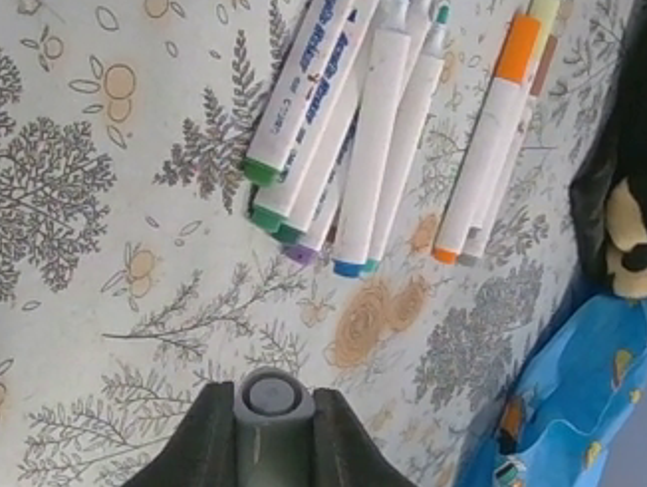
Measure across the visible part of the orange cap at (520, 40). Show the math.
Physical size ≈ 3.0 cm
Edges: (508, 78), (529, 16)
Size in pixels = sqrt((529 - 508)^2 + (78 - 16)^2) = 65 px
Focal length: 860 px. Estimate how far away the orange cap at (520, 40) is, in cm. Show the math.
Distance from the camera = focal length * physical size / size in pixels = 860 * 3.0 / 65 = 39.7 cm
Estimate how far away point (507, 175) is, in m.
0.43
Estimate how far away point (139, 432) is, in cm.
30.2
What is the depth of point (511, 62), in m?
0.41
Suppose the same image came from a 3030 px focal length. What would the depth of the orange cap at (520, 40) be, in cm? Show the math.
Distance from the camera = focal length * physical size / size in pixels = 3030 * 3.0 / 65 = 139.8 cm
